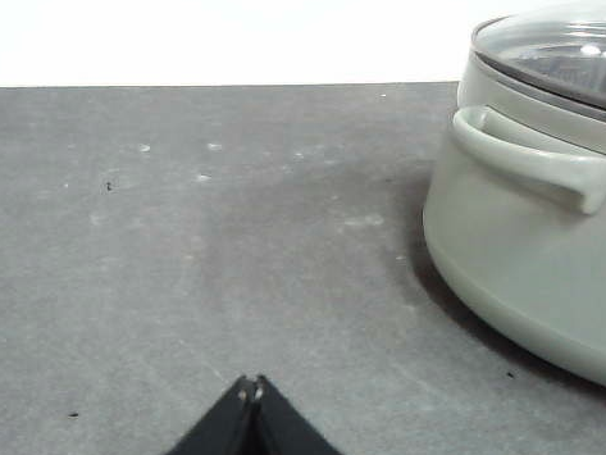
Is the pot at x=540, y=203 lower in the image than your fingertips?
No
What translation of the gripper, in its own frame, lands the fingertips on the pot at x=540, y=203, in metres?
Right: 0.126 metres; up: 0.013 metres; forward: 0.135 metres
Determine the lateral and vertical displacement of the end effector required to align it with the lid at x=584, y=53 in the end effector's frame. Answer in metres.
Right: 0.217 metres; up: 0.076 metres
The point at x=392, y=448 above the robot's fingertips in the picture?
No
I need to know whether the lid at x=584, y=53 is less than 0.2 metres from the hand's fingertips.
No
